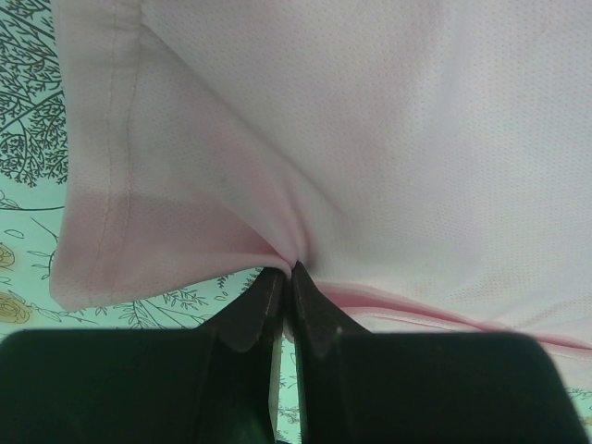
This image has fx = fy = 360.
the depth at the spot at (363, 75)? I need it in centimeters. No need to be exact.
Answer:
About 10 cm
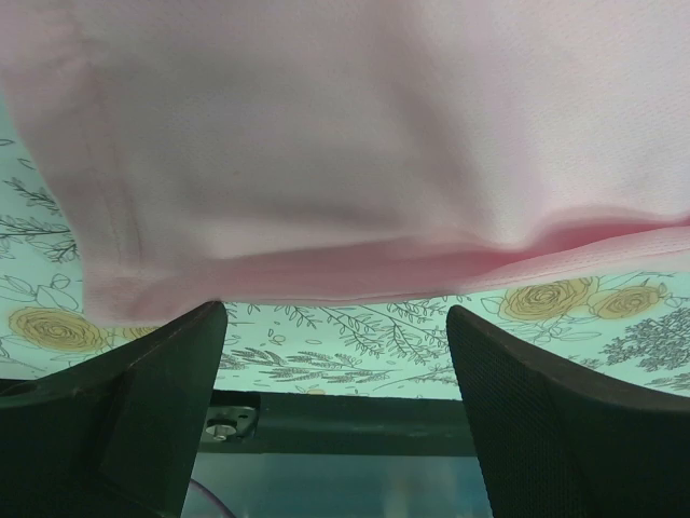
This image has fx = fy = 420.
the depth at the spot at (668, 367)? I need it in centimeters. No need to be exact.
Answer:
About 25 cm
